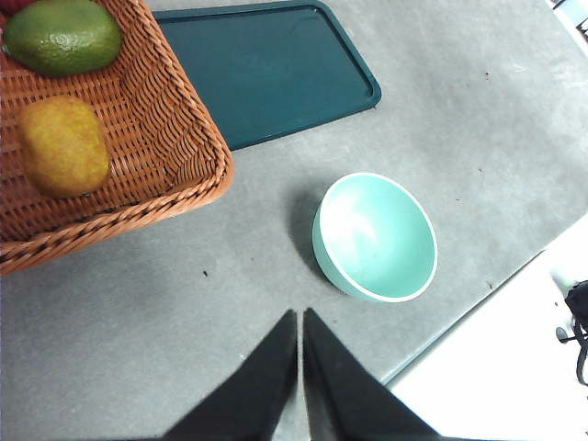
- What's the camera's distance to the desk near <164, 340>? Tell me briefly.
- It's about 30.9 centimeters away.
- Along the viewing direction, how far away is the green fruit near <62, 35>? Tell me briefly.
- 30.9 centimeters or so.
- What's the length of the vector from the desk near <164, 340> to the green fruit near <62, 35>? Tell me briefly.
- They're about 23.8 centimeters apart.
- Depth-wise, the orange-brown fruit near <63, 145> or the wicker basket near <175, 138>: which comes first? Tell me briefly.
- Looks like the orange-brown fruit.
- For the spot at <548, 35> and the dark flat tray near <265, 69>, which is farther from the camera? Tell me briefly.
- The spot at <548, 35>, I'd say.
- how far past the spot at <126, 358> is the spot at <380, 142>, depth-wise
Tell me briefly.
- About 19.8 centimeters further away.
